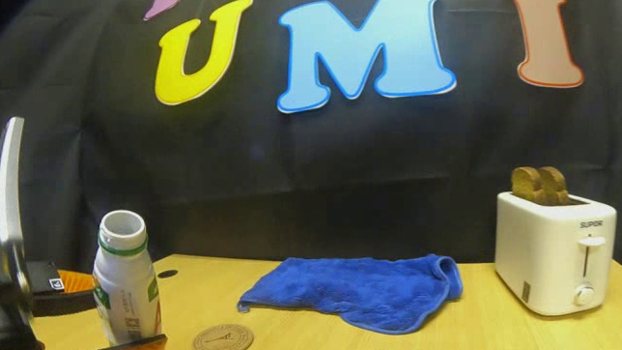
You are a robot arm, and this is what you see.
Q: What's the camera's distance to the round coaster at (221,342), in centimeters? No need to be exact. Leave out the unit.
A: 35
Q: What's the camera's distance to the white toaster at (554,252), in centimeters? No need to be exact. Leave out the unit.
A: 27
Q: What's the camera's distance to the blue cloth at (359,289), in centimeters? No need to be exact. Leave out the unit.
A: 45
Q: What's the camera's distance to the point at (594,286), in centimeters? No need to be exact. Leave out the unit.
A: 24
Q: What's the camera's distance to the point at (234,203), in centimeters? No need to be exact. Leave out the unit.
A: 75
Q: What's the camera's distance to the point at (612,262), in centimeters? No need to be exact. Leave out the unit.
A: 36
